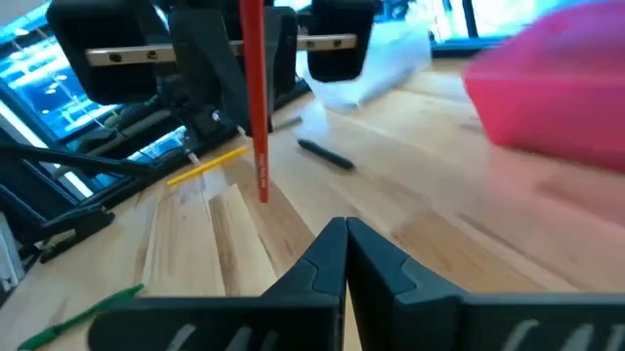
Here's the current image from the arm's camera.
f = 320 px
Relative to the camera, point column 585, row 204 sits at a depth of 7 inches.
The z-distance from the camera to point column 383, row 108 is 17 inches.
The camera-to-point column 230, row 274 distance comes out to 11 inches.
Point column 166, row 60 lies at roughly 8 inches from the camera.
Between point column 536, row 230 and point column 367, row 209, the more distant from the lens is point column 367, row 209.
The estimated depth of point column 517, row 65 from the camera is 9 inches.
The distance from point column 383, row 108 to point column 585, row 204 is 11 inches.
